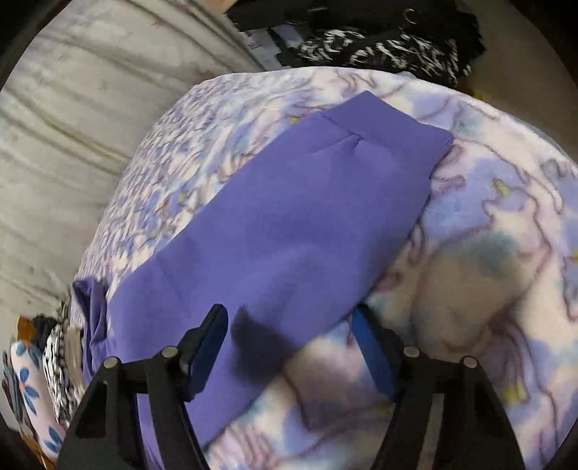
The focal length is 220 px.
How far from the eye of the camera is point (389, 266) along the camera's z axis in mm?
108

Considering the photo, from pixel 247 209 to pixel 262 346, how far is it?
91mm

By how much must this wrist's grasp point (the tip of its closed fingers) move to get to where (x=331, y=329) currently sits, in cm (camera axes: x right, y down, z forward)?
(2.2, 0.7, -1.6)

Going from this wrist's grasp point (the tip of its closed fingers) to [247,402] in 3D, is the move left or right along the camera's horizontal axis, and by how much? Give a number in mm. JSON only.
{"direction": "left", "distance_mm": 28}

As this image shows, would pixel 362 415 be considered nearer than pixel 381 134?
Yes

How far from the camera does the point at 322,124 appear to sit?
5.58 inches

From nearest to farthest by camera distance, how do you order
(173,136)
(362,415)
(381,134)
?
1. (362,415)
2. (381,134)
3. (173,136)

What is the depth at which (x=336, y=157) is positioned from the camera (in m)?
0.12

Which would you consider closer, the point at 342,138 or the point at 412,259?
the point at 412,259

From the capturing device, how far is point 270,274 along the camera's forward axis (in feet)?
0.43

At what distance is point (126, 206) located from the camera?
0.47 m

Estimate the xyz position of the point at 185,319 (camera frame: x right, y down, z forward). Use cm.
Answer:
(-8.5, 5.8, 16.1)

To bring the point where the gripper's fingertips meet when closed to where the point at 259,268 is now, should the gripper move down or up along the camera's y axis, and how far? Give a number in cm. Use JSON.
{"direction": "up", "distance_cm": 2.4}

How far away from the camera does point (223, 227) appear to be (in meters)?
0.16

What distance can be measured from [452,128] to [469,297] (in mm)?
112

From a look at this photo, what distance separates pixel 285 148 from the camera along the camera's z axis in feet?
0.49

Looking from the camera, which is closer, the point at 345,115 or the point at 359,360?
the point at 359,360

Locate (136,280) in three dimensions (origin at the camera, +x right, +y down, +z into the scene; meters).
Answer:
(-0.145, 0.029, 0.170)

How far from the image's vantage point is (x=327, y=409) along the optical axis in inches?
3.71

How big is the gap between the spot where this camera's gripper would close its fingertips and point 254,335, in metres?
0.03

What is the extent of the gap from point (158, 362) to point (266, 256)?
91mm

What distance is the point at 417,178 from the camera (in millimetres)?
104

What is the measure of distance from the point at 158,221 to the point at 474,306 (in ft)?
1.24

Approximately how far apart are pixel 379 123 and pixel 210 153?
0.23 meters

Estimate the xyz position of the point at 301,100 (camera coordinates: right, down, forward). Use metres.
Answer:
(0.011, -0.151, 0.188)

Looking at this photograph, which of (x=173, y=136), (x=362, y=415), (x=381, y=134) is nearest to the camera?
(x=362, y=415)

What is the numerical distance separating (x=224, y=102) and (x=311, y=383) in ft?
1.41
